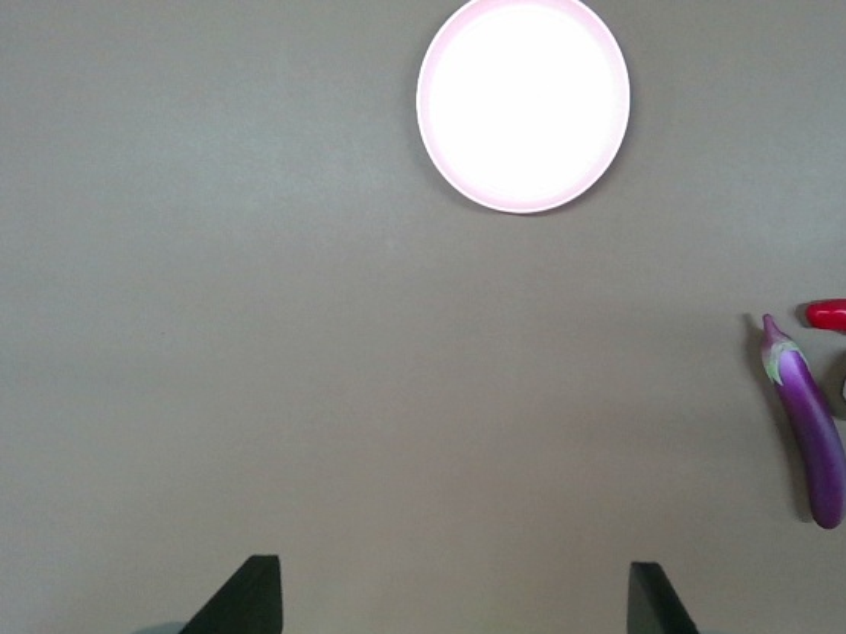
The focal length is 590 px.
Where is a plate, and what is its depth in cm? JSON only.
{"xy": [523, 87], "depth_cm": 56.6}
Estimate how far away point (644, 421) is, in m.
0.643
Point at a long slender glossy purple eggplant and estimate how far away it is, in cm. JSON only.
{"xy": [811, 419], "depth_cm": 60.2}
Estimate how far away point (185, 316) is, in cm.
63.1
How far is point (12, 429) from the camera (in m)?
0.666
